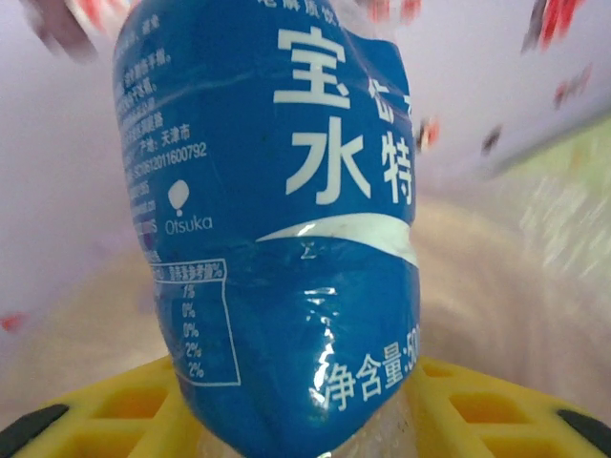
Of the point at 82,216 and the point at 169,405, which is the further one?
the point at 82,216

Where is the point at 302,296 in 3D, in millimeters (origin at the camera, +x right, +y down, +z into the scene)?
(-1, 10, 55)

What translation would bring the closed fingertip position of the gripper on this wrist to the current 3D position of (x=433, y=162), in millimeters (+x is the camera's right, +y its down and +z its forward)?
(176, -121, 423)

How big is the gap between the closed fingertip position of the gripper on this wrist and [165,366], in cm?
3.5

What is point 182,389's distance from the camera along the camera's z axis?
0.063 meters

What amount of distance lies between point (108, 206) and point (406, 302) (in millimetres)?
325

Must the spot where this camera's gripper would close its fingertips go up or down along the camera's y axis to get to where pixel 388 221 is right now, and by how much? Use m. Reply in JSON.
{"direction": "up", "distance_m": 0.031}

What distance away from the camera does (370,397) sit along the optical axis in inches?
2.27

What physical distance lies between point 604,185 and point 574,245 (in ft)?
0.388

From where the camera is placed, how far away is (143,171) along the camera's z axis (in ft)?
0.209

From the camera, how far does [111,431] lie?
0.059 m

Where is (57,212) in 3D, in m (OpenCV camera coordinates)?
(-0.205, -0.014, 0.307)

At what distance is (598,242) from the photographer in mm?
468

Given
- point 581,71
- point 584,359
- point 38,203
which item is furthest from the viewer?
point 581,71

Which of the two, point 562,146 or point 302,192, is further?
point 562,146

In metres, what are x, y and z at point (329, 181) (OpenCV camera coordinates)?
(0.004, -0.007, 0.058)

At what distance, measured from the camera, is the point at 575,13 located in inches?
16.80

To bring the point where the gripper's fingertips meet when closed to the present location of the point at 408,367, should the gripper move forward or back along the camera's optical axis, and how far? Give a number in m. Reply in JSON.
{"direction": "back", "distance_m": 0.029}

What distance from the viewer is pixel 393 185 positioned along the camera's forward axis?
0.066m

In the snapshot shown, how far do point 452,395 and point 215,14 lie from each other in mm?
76

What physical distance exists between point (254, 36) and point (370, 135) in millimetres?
24

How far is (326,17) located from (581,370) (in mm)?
476

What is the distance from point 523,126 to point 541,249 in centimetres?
20.4

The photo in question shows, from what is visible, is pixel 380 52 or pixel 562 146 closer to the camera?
pixel 380 52

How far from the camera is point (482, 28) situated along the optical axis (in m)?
0.377

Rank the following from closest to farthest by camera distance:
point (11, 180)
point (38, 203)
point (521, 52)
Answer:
point (11, 180) → point (38, 203) → point (521, 52)

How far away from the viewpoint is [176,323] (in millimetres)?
60
